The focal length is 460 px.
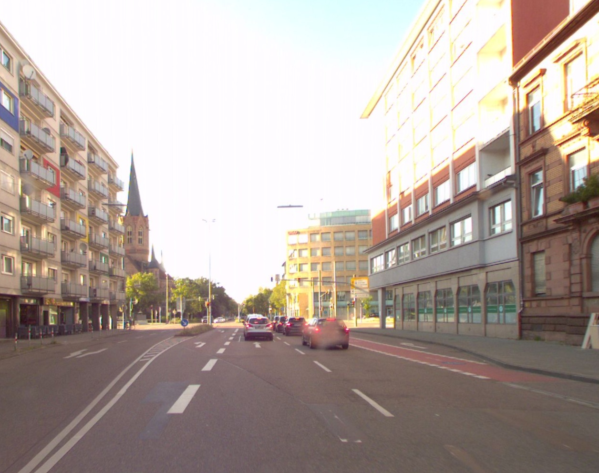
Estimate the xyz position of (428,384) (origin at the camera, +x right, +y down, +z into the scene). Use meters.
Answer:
(2.69, 3.17, 10.33)

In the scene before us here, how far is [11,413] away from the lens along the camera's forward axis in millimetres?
6586

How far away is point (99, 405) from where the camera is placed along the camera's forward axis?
709 cm

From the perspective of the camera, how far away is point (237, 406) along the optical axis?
7.06 meters

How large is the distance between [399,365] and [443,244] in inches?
852

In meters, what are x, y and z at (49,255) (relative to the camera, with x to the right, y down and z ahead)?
(-19.49, 1.31, 33.24)

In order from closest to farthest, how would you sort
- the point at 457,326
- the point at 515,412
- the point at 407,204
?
the point at 515,412
the point at 457,326
the point at 407,204

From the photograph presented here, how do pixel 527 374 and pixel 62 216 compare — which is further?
pixel 62 216

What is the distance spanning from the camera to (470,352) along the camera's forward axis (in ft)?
65.2

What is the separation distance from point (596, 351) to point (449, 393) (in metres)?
10.2

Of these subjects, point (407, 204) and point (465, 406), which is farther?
point (407, 204)

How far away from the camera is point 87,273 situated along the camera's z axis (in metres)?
44.4

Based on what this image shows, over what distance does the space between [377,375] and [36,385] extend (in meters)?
8.17

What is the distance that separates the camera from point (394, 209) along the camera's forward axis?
45.2 m

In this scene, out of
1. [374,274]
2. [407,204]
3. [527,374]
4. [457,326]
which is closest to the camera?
[527,374]

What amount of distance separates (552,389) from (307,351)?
10.4 m

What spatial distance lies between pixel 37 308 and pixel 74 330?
4.70 m

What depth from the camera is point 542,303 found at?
23.8 metres

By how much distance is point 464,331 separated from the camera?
30933mm

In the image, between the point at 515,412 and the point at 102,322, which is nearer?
the point at 515,412

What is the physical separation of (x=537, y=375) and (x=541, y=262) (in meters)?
13.5

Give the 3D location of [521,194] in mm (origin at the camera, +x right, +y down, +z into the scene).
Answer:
(10475, -1780, 25872)

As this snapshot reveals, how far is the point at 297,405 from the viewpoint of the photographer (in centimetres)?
734
